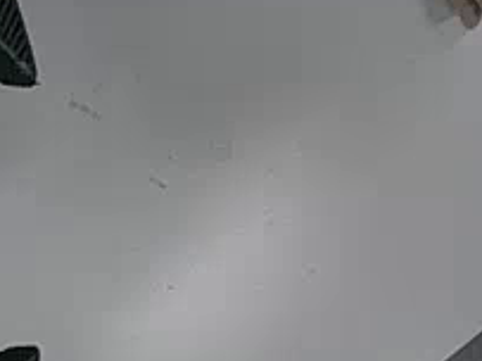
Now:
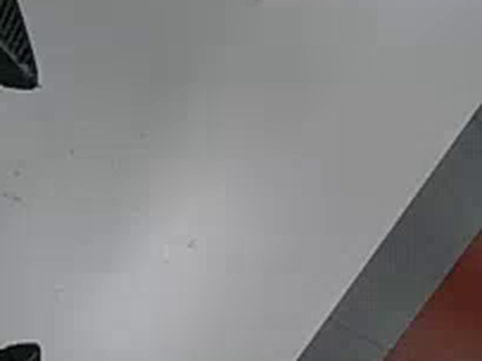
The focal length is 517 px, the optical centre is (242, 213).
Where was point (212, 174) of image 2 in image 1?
[348, 214]
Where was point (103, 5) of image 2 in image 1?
[296, 21]
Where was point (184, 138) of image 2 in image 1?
[332, 172]
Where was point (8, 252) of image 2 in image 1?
[131, 247]
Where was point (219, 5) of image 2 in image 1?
[408, 44]
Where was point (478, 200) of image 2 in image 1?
out of view
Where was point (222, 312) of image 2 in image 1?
[314, 355]
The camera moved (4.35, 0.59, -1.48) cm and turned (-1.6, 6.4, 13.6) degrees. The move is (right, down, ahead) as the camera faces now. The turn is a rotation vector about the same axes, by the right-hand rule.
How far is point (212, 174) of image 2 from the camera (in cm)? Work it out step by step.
Match in image 1: (348, 214)
Lens distortion: small
With the camera's turn undone = (348, 214) rotated by (1.6, -6.4, -13.6) degrees = (285, 182)
Disparity in x = 285 - 212 = 73 px
Pixels from centre = 285 - 242 = 43 px
Depth = (focal length * move right - pixels from centre * move ahead) / disparity = (517 * 4.35 - 43 * (-1.48)) / 73 = (2248.95 - (-63.64)) / 73 = 2312.59 / 73 = 31.7 cm
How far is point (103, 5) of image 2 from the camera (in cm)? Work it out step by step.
Match in image 1: (296, 21)
Lens distortion: small
With the camera's turn undone = (296, 21) rotated by (1.6, -6.4, -13.6) degrees = (190, 4)
Disparity in x = 190 - 103 = 87 px
Pixels from centre = 190 - 242 = -52 px
Depth = (focal length * move right - pixels from centre * move ahead) / disparity = (517 * 4.35 - (-52) * (-1.48)) / 87 = (2248.95 - 76.96) / 87 = 2171.99 / 87 = 25.0 cm
